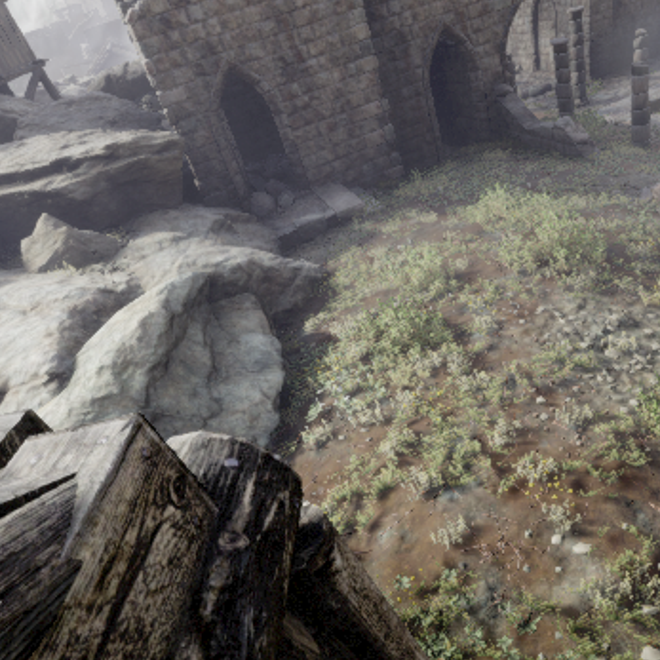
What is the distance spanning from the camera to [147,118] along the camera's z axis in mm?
20701

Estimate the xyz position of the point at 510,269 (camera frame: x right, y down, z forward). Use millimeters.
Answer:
(3556, -1188, 11584)

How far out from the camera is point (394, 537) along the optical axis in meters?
6.71

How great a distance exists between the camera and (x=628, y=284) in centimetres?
1017

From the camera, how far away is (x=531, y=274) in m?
11.1

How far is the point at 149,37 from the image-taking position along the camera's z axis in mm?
15558

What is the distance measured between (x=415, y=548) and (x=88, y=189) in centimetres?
1233

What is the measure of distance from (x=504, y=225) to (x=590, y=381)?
6018mm

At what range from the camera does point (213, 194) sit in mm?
17753

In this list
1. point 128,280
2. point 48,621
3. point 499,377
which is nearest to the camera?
point 48,621

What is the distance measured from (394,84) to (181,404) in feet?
45.6

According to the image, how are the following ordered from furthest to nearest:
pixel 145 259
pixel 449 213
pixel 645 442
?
pixel 449 213, pixel 145 259, pixel 645 442

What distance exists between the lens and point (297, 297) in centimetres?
1301

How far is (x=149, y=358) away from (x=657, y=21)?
102 ft

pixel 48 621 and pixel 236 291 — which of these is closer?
pixel 48 621

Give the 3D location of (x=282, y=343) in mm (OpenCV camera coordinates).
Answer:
(-875, 254, 11988)

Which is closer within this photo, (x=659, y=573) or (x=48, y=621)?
(x=48, y=621)

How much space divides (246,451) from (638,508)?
543 cm

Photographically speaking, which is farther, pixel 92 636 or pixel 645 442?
pixel 645 442

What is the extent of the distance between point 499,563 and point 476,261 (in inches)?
291

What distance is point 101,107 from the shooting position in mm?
21191

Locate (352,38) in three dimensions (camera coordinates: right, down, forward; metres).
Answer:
(0.70, -8.13, 16.86)

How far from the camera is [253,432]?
907 centimetres
